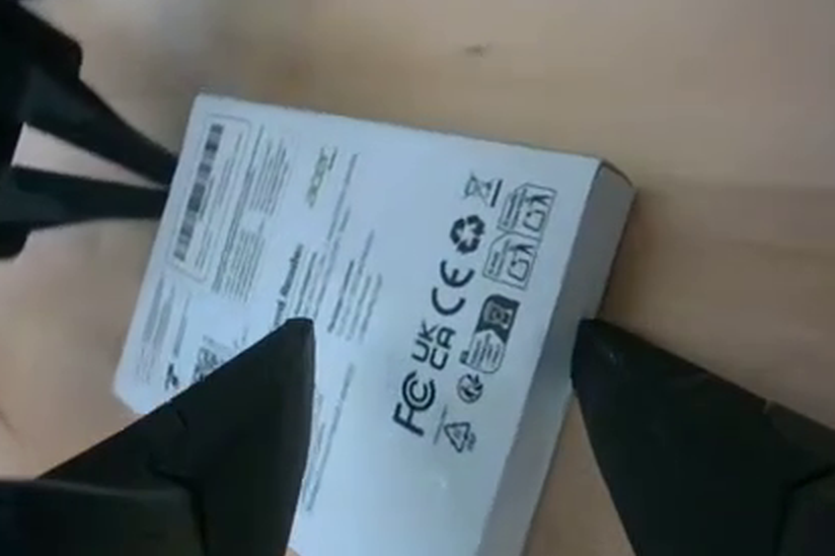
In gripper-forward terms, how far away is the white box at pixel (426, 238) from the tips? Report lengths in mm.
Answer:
13
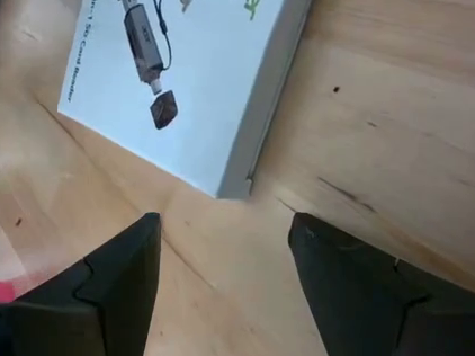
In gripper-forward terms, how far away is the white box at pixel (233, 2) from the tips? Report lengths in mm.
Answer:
28
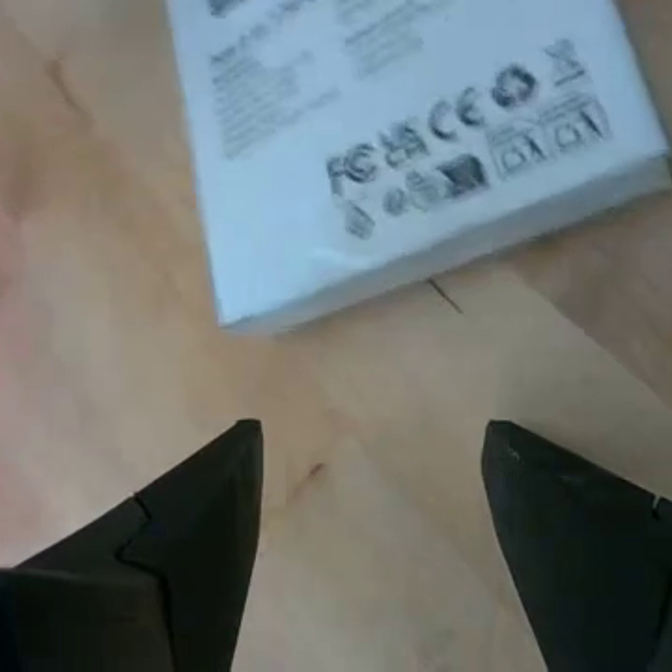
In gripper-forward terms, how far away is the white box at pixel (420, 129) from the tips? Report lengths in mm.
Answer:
11
